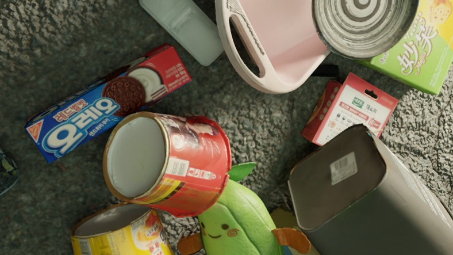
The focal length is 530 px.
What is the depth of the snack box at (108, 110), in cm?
69.0
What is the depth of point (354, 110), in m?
0.843
